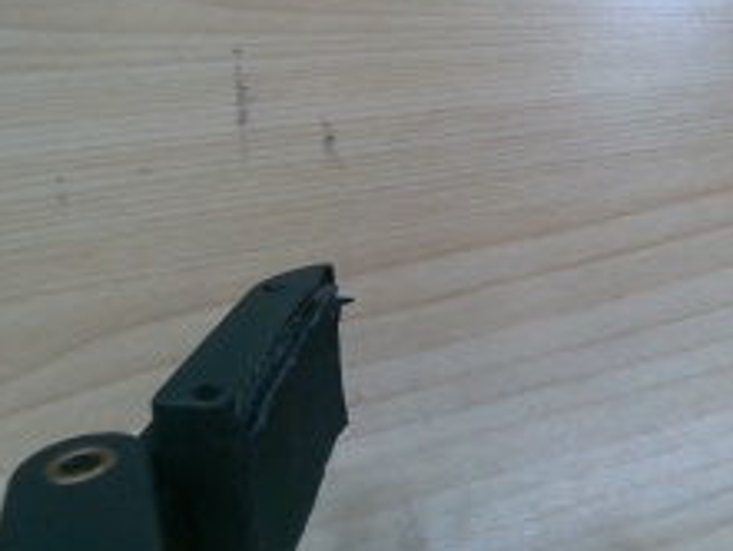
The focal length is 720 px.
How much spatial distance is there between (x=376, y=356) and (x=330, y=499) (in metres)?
0.031

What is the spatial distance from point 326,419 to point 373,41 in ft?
0.452

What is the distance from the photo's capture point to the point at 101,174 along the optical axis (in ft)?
0.598

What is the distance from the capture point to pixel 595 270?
6.34 inches

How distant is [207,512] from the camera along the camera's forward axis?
0.239 feet

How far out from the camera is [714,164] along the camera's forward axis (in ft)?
0.579

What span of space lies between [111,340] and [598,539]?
0.106 meters

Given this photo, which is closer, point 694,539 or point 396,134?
point 694,539

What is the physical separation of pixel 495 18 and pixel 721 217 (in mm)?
90

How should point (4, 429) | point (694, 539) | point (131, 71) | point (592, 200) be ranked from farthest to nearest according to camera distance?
point (131, 71), point (592, 200), point (4, 429), point (694, 539)

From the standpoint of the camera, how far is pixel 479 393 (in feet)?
0.481

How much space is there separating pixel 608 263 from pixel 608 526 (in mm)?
60

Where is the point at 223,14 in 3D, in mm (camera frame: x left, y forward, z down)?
(40, 213, -74)

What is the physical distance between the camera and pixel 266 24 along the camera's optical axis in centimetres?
21.0

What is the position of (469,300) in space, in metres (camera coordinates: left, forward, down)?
(-0.023, 0.159, 0.006)

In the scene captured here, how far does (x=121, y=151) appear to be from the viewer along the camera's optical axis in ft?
0.610

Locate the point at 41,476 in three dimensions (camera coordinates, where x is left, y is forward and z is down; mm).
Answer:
(29, 70, 18)

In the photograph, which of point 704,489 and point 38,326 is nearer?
point 704,489

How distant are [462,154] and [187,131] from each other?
6.9 cm

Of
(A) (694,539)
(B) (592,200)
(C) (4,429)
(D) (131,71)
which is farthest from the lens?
(D) (131,71)

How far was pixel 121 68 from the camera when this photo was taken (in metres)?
0.202

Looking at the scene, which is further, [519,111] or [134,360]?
[519,111]

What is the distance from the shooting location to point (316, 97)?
0.194 metres
